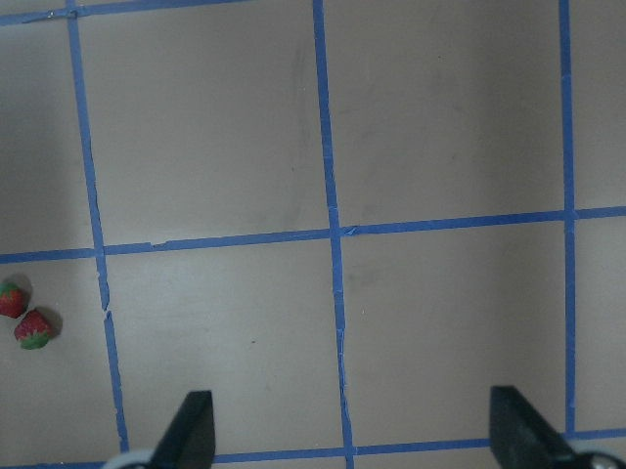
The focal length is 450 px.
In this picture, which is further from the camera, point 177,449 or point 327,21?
point 327,21

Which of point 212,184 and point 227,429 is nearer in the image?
point 212,184

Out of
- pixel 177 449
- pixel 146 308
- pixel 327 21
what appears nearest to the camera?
pixel 177 449

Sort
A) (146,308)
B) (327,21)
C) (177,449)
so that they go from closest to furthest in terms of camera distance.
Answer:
(177,449) → (327,21) → (146,308)

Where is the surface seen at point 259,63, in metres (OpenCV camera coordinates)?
(-0.054, -0.170, 0.445)

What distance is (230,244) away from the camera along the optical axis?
466 mm

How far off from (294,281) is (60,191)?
0.842ft

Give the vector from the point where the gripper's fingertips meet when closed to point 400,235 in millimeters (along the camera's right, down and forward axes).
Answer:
(75, -58, 302)

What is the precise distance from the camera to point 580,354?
473mm

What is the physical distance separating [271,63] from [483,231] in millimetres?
270

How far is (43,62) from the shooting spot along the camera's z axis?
1.470 feet

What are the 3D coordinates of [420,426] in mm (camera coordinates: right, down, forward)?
(113, 204, 485)

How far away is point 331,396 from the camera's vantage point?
1.585 feet

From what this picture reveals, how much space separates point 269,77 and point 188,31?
0.296 ft

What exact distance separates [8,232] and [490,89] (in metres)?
0.509

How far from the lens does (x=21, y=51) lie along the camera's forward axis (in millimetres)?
447

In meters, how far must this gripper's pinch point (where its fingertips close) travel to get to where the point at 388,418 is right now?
0.359

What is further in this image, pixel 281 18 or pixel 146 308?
pixel 146 308

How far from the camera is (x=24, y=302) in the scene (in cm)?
47.6

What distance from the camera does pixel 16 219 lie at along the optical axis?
46.6 cm

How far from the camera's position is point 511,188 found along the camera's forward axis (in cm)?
45.5

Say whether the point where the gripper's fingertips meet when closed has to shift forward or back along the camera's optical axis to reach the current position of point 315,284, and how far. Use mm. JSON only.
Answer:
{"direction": "forward", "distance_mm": 309}

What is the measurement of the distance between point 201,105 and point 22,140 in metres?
0.186

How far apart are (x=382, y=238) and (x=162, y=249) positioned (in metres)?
0.226

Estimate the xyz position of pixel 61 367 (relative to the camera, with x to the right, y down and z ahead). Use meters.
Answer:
(-0.271, 0.141, 0.484)

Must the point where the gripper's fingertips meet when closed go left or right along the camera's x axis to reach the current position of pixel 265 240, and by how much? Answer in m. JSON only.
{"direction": "left", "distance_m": 0.062}

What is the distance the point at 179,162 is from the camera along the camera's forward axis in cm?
45.7
